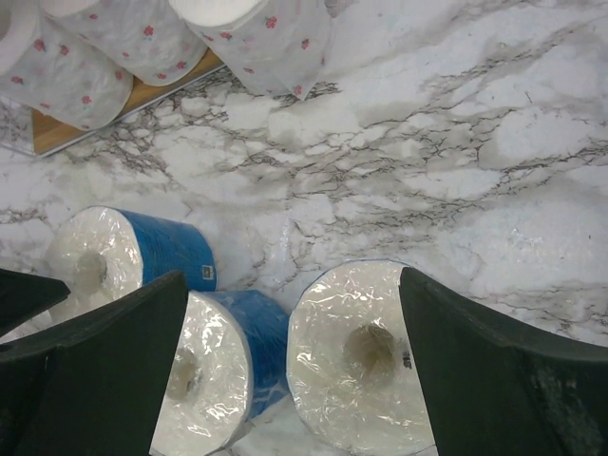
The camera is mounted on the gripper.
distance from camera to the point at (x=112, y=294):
28.5 centimetres
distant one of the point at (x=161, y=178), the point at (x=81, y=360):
the point at (x=161, y=178)
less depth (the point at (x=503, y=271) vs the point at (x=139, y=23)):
the point at (x=503, y=271)
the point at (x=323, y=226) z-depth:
34.3 centimetres
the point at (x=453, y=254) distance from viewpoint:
30.2 centimetres
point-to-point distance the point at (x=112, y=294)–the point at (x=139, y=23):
24.1 centimetres
